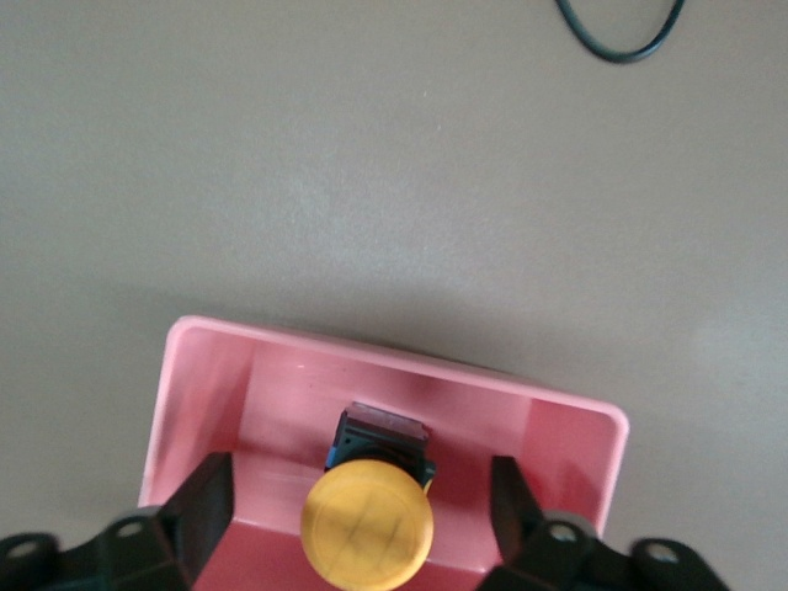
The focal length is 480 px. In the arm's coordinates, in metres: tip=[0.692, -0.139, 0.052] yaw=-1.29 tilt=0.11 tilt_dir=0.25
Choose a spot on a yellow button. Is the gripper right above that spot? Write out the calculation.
Yellow button: at (368, 531)
Going straight down, the gripper lands at: (365, 470)
Offset right in the image: about 0.003 m
Offset up in the image: about -0.008 m
Image right, in the arm's axes = (cos(yaw), sin(yaw)) = (cos(-1.29), sin(-1.29)) = (0.277, -0.961)
Image up, in the arm's axes = (-sin(yaw), cos(yaw)) = (0.961, 0.277)
Move = offset right * image right + offset up * image up = 0.003 * (0.277, -0.961) + (-0.008) * (0.961, 0.277) = (-0.007, -0.005) m
New position = tip + move = (0.692, -0.139) + (-0.007, -0.005) = (0.685, -0.144) m
Distance to move = sqrt((-0.007)^2 + (-0.005)^2) = 0.009 m
Lined up (within 0.02 m)? 0.009 < 0.02, so yes
